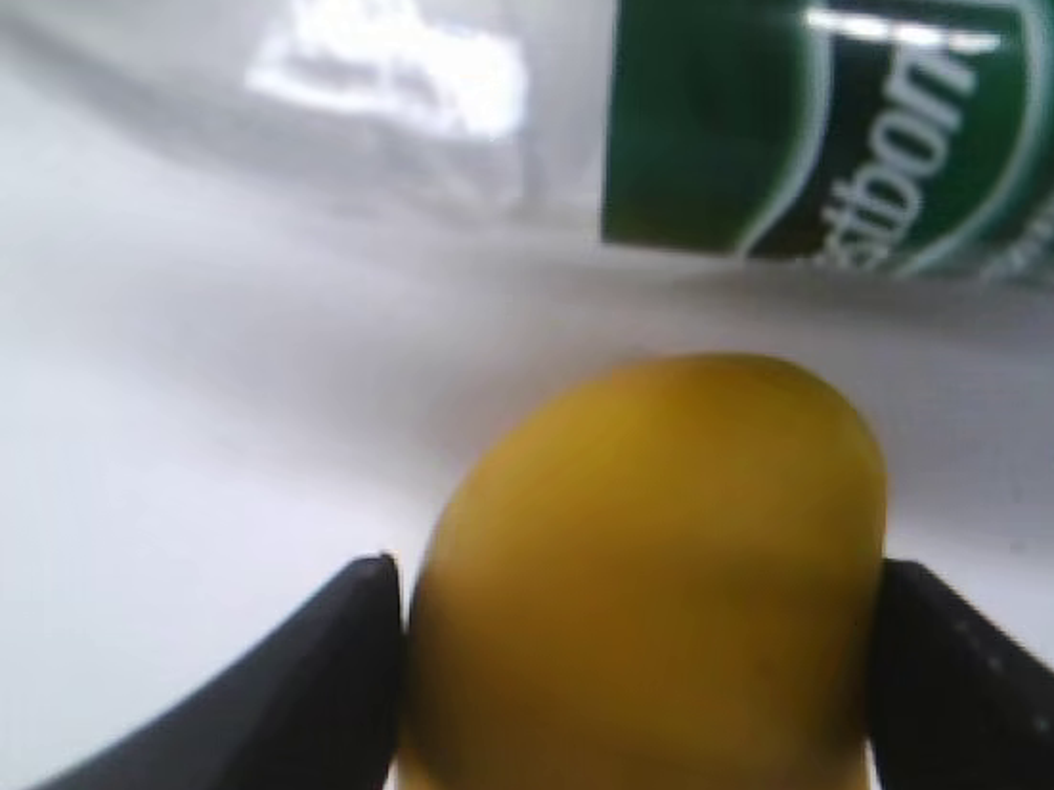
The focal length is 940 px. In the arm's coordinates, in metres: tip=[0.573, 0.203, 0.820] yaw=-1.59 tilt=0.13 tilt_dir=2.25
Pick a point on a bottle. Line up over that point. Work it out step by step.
Bottle: at (980, 115)
Spot straight below the gripper: (630, 627)
Error right in the image ≈ 0.029 m
Error up in the image ≈ 0.067 m
Image right, in the arm's axes = (cos(yaw), sin(yaw)) = (cos(-1.59), sin(-1.59)) = (-0.019, -1.000)
Image up, in the arm's axes = (-sin(yaw), cos(yaw)) = (1.000, -0.019)
Move = error right × image right + error up × image up = 0.029 × (-0.019, -1.000) + 0.067 × (1.000, -0.019) = (0.066, -0.030) m
Target = tip + move = (0.573, 0.203) + (0.066, -0.030) = (0.639, 0.173) m
Distance to move = √(0.066² + (-0.030)²) = 0.072 m
Lined up before the move (within 0.02 m)? 0.072 ≥ 0.02, so no
